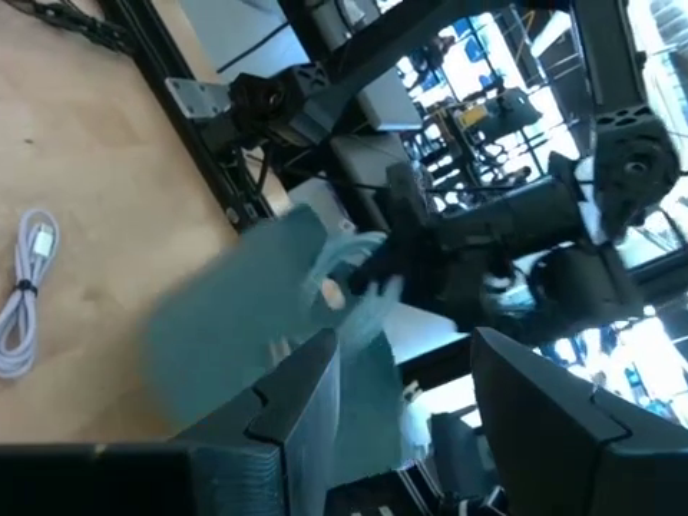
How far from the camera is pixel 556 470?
0.067m

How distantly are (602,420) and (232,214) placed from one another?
0.529 metres

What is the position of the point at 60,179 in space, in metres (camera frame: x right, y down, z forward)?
(-0.227, -0.063, 0.379)

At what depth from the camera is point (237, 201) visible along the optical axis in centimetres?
55.8

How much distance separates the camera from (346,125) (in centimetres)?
86.9

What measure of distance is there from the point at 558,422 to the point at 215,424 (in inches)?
1.92

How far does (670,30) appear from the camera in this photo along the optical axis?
11.582 feet

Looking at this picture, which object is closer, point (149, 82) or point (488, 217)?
point (488, 217)

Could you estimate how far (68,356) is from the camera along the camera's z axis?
31.9 centimetres

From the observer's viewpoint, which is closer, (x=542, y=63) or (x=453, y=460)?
(x=453, y=460)

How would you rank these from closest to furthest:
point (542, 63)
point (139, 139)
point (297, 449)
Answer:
point (297, 449), point (139, 139), point (542, 63)

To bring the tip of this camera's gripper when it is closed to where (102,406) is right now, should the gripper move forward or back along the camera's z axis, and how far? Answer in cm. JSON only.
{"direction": "forward", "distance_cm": 21.5}

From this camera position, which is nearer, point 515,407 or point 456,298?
point 515,407

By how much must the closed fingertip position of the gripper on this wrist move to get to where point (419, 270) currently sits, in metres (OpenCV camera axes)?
(0.049, -0.010, 0.277)

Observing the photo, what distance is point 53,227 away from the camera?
0.335 m

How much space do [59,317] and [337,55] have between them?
369 millimetres

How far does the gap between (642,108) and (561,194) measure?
0.087 metres

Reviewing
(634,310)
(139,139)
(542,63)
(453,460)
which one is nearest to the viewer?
(634,310)

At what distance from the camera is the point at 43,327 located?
0.315 metres

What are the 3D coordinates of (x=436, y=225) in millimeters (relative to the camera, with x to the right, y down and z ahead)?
(76, -27, 380)

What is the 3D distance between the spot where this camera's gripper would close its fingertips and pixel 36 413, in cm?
27.9

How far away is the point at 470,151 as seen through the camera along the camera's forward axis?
3265mm

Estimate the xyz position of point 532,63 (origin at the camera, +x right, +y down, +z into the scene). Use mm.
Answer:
(1519, -1565, 3680)

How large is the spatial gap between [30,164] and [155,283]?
0.131 meters

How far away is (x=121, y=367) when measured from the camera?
0.350 meters

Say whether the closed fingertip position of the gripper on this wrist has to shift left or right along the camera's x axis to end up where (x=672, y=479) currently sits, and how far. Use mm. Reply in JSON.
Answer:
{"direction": "right", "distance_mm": 19}

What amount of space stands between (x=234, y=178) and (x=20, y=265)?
300 mm
